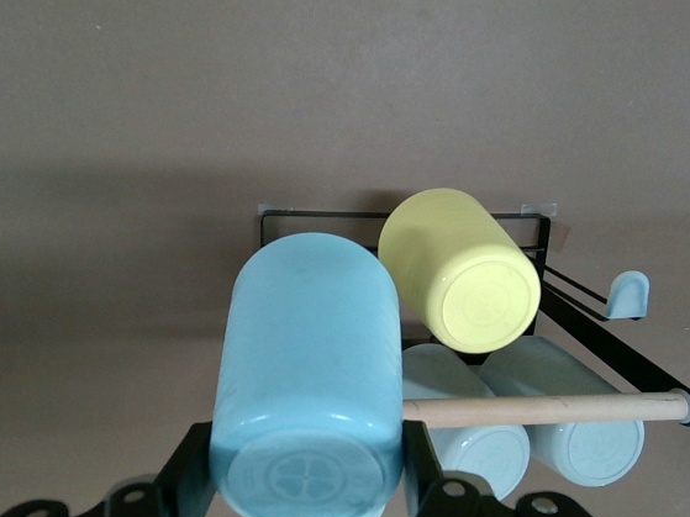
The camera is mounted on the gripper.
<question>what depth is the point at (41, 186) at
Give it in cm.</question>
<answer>34.0 centimeters.</answer>
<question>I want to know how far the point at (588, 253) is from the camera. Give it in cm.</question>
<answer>40.6 centimeters.</answer>
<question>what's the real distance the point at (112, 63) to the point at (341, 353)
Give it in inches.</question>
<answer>11.3 inches.</answer>
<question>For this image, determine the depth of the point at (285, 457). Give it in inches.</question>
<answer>5.1 inches.</answer>
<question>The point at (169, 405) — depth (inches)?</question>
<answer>15.8 inches.</answer>
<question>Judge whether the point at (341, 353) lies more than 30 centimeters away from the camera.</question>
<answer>No.</answer>
